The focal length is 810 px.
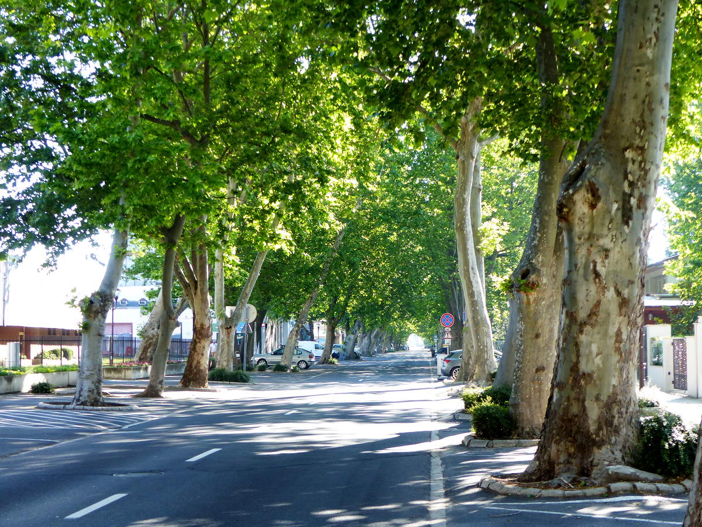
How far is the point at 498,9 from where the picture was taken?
41.4 feet

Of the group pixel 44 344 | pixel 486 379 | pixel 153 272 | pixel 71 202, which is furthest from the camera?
pixel 153 272

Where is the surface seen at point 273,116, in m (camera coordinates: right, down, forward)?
(-2.17, -4.12, 22.77)

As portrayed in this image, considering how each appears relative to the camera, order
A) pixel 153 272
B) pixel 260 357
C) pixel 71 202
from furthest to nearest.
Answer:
pixel 260 357 > pixel 153 272 > pixel 71 202

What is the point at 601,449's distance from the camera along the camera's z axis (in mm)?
8750

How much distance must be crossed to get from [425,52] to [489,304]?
1570 inches

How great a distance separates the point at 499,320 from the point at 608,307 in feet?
214

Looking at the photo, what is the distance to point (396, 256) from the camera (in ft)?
177

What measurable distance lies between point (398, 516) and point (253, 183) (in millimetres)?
16705

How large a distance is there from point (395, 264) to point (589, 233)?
4622 centimetres

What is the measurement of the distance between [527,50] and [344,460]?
26.9ft

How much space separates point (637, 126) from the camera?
8820 mm

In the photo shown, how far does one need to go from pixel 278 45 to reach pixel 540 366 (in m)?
10.8

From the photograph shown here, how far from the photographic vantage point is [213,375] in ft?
115

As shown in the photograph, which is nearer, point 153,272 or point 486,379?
point 486,379

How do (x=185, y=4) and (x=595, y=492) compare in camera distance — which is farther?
(x=185, y=4)

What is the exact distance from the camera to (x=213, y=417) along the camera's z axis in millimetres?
19750

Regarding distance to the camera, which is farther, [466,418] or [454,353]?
[454,353]

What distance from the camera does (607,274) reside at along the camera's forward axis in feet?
28.7

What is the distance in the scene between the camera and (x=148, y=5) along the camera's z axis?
834 inches

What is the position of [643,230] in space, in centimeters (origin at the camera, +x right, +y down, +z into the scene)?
(320, -36, 890)

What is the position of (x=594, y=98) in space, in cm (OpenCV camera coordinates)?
(397, -269, 1329)

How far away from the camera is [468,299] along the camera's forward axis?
25.9m
